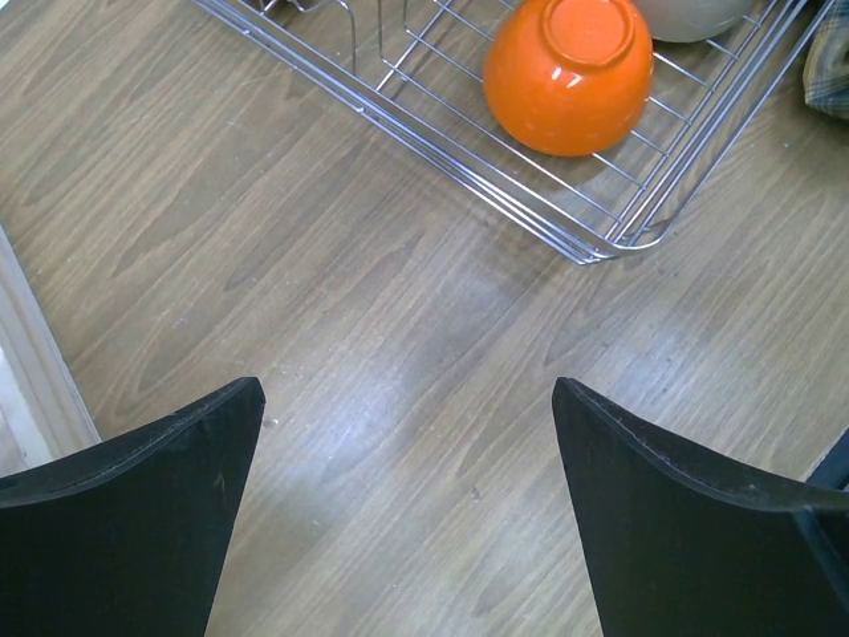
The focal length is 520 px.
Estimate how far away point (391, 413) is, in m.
0.367
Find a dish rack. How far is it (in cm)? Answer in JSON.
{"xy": [402, 60], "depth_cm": 40.1}
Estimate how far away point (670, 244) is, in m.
0.375
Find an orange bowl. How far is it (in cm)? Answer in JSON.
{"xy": [567, 67], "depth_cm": 31.3}
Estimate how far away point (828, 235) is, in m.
0.371
